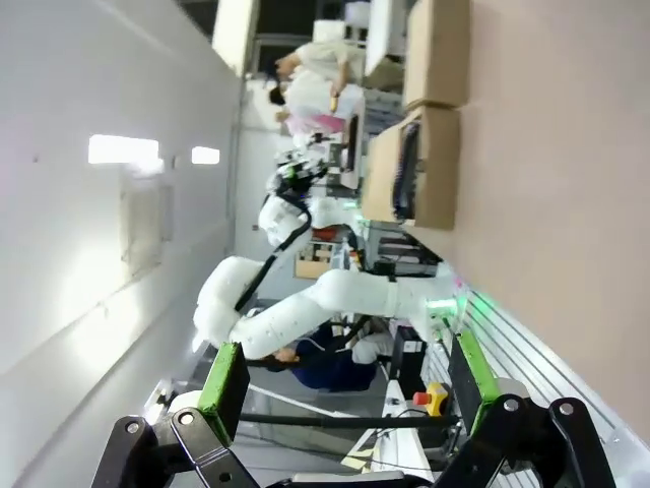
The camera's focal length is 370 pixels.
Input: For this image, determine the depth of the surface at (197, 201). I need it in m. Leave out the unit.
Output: 4.371
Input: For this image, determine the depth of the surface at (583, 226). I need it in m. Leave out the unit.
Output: 0.330
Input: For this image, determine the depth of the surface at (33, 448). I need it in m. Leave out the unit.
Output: 1.424
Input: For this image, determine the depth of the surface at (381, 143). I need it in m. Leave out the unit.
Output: 0.988
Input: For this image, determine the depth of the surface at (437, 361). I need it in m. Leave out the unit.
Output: 1.045
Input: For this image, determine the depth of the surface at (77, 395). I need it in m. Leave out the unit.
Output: 1.966
